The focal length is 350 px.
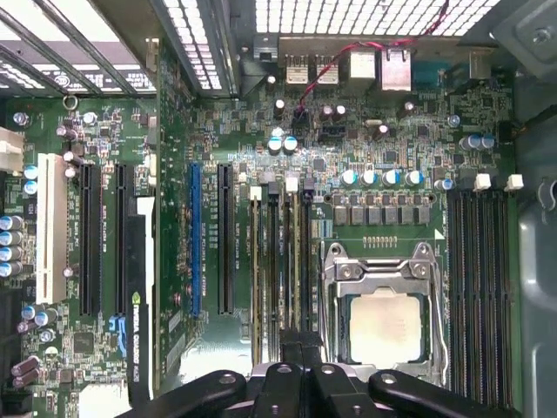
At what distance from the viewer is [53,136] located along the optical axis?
210 mm

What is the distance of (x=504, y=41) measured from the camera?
0.17 m

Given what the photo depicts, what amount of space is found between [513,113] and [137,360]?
0.26m

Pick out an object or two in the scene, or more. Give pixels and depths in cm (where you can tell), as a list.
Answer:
- processor socket (383, 325): 20.7 cm
- similar stick (257, 262)

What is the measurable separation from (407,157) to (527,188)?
0.08 meters

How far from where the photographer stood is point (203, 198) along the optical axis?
213 mm

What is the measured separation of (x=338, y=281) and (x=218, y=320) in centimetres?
7.7

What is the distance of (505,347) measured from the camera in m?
0.21

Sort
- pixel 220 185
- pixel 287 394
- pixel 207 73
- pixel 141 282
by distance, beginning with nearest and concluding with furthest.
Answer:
1. pixel 287 394
2. pixel 141 282
3. pixel 207 73
4. pixel 220 185

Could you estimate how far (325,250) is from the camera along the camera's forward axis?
0.704ft

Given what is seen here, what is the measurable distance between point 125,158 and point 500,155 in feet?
0.78

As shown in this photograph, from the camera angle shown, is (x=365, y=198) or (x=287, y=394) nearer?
(x=287, y=394)

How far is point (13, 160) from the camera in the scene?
7.86 inches

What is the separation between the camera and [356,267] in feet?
0.69

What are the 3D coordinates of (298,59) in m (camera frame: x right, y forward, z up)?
(0.012, 0.202, 0.091)

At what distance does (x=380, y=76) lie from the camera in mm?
192

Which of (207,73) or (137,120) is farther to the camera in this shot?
(137,120)

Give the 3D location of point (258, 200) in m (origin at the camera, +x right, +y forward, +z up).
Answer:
(-0.011, 0.200, 0.008)
